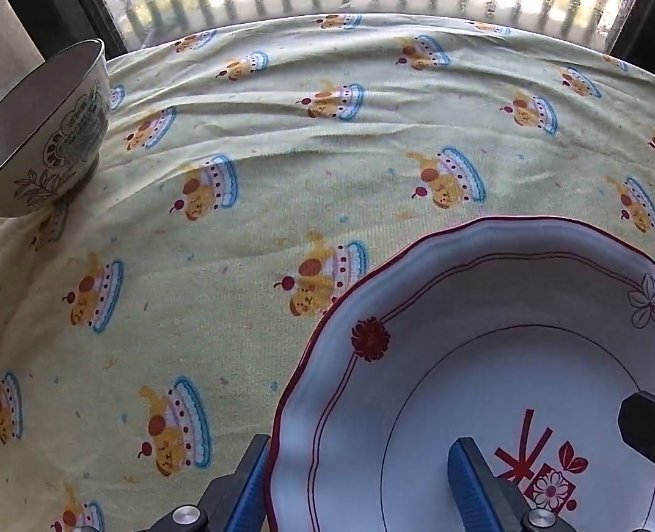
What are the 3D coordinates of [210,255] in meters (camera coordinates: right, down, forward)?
(-0.052, -0.006, 0.162)

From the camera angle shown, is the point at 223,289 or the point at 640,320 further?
the point at 223,289

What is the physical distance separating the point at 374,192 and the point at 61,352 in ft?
0.56

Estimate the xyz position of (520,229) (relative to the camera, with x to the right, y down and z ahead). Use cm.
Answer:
(6.2, -1.4, 11.1)

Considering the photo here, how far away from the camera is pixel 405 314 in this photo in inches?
4.45

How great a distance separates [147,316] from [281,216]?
0.07 meters

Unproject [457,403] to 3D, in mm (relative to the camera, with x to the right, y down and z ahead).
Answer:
(44, 45, 115)

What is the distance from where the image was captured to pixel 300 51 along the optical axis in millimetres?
228

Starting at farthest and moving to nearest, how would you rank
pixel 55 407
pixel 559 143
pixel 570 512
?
pixel 559 143, pixel 55 407, pixel 570 512

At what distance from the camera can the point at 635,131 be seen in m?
0.18

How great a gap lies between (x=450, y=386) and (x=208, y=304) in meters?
0.10

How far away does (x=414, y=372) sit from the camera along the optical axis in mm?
116

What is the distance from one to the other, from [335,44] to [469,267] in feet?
0.65

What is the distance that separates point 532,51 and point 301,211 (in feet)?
0.73

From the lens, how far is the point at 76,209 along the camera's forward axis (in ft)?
0.63

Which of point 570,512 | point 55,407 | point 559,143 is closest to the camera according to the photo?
point 570,512

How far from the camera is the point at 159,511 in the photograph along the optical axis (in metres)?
0.12

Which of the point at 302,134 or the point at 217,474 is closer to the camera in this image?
the point at 217,474

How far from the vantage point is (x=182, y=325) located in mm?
149

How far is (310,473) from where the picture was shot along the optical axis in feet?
0.30

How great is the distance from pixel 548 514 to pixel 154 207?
20.2 cm

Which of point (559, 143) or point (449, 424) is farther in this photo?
point (559, 143)

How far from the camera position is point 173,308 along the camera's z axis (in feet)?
0.50
